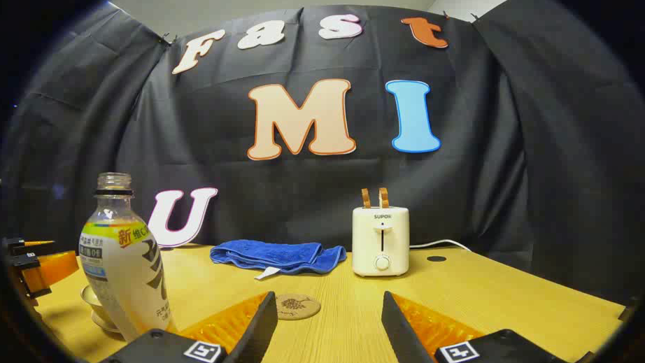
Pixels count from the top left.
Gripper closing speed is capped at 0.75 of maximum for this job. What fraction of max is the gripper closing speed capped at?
0.75 of maximum
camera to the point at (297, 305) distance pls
Around 12.5 in.
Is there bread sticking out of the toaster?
Yes, two slices are poking out of the top.
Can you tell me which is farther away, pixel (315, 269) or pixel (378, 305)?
Pixel (315, 269).
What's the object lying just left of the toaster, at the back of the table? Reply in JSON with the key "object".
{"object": "blue towel"}
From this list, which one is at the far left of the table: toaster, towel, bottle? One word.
Bottle
